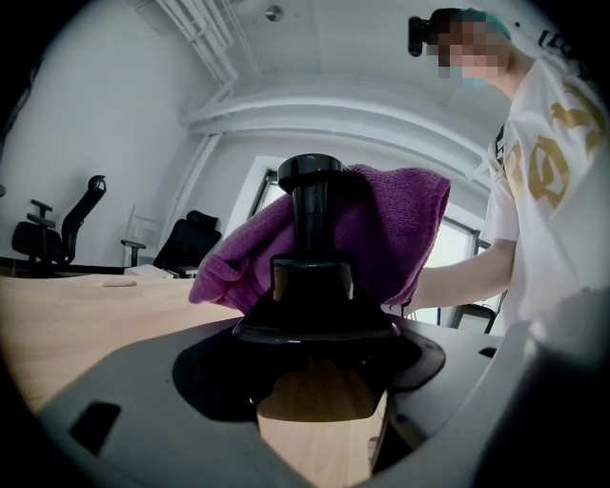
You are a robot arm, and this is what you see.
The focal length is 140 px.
(1) Which is at a greater distance from the camera, point (366, 141) or point (183, 294)?
Solution: Point (366, 141).
(2) What's the camera's distance to point (220, 154)?
Solution: 1511 mm.
(3) Please report the distance between the lens and point (233, 137).
Solution: 1490 mm.
(4) Which of point (186, 316) and point (369, 144) is the camera farther from?
Solution: Point (369, 144).
(5) Give me the range from the camera to point (360, 141).
Solution: 1089 mm.
